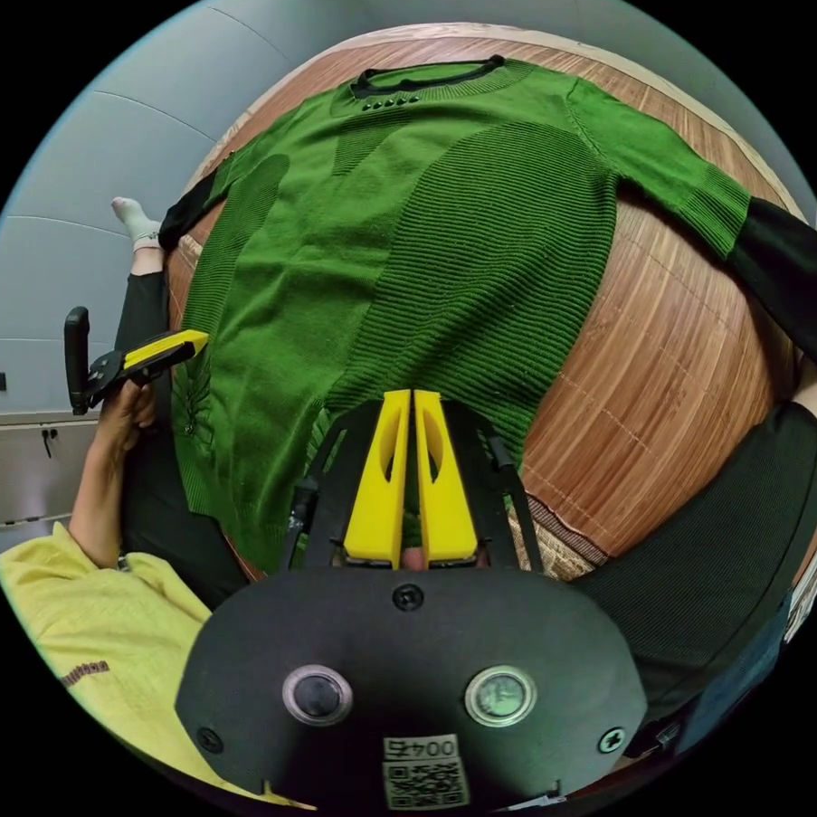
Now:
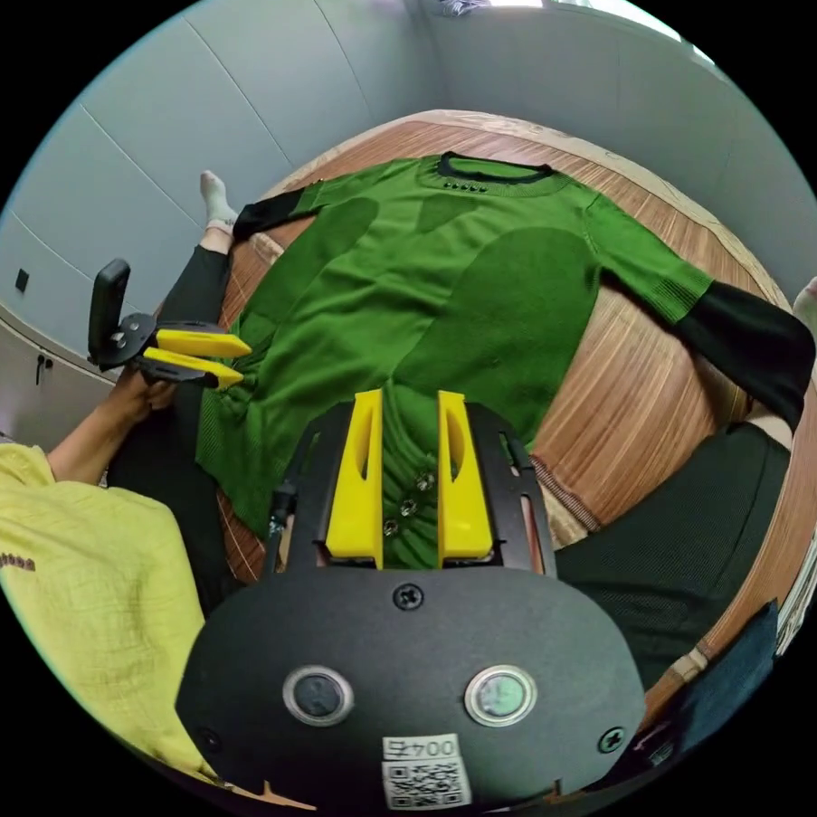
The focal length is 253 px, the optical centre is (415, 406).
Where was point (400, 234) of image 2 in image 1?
[313, 186]
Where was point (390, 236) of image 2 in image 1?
[302, 193]
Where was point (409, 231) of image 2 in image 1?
[324, 177]
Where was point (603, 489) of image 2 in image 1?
[624, 525]
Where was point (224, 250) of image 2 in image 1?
[157, 267]
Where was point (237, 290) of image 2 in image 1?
[176, 308]
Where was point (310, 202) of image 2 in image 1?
[223, 182]
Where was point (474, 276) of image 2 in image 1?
[418, 216]
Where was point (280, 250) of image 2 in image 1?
[199, 250]
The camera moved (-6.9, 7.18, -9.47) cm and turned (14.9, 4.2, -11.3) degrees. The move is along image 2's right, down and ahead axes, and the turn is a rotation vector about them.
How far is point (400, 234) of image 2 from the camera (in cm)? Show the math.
Same point in image 1: (313, 186)
Lens distortion: too large to triangulate
Depth by eye ≈ 37.9 cm
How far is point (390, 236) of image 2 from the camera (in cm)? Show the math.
Same point in image 1: (302, 193)
Lens distortion: too large to triangulate
Depth by eye ≈ 38.4 cm
